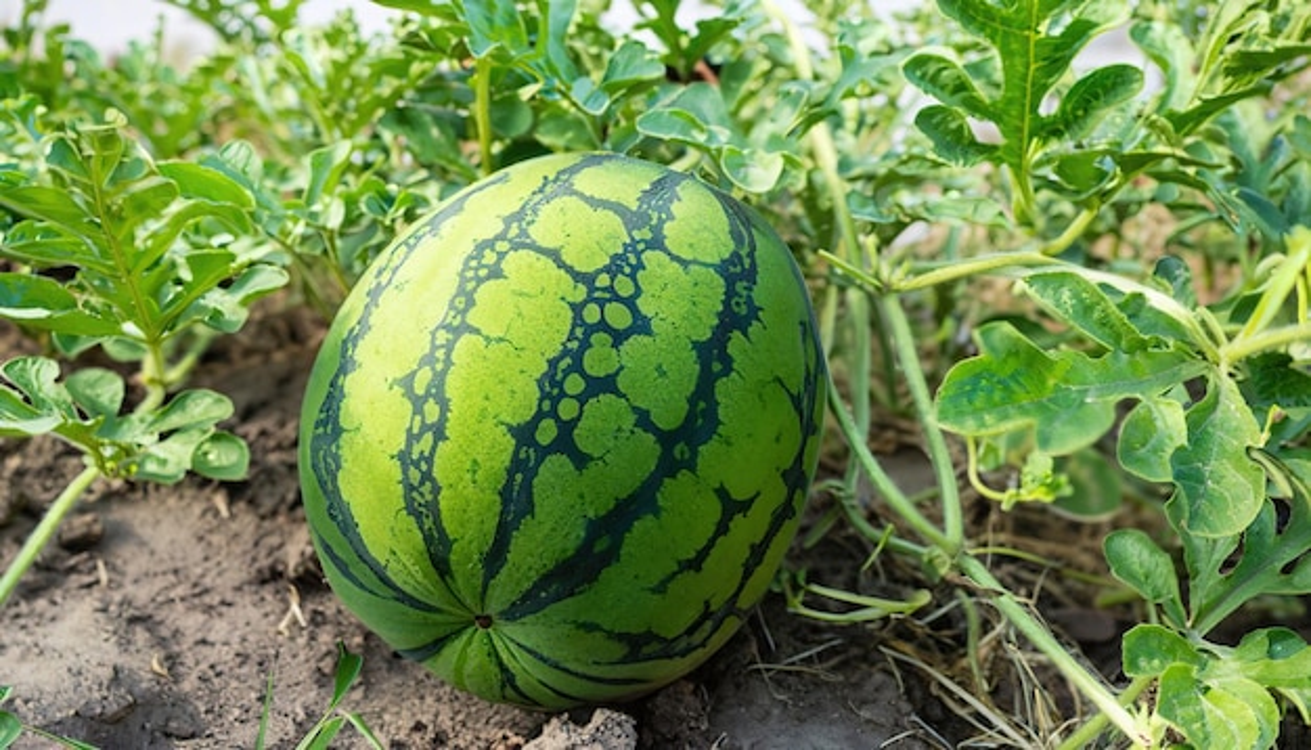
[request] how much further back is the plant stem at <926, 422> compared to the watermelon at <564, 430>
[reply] 15.1 cm
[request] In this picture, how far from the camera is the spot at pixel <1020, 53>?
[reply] 85.0 cm
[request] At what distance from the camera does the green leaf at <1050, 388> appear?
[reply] 80.4 cm
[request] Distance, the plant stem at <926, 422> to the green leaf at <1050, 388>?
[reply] 15.3 cm
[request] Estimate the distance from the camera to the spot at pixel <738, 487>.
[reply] 82.4 cm
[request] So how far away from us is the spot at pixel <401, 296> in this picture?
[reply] 84.0 cm
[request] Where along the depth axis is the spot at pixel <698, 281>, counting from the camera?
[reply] 83.4 cm
